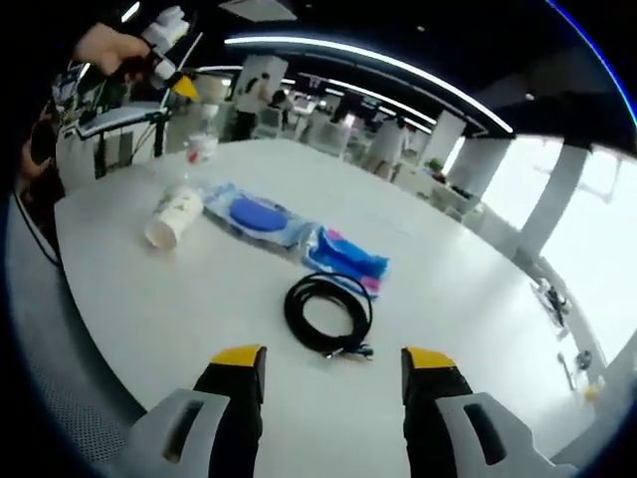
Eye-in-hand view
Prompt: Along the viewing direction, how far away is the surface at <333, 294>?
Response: 0.271 m

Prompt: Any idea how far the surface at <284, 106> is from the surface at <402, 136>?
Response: 1.629 m

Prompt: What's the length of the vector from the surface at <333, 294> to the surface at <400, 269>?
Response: 0.186 m

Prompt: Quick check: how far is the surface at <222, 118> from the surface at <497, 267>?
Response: 4.306 m

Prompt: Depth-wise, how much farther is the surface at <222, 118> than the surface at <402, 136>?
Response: 0.602 m

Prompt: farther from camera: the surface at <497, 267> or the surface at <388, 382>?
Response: the surface at <497, 267>

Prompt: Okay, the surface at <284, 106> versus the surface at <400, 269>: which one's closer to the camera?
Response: the surface at <400, 269>

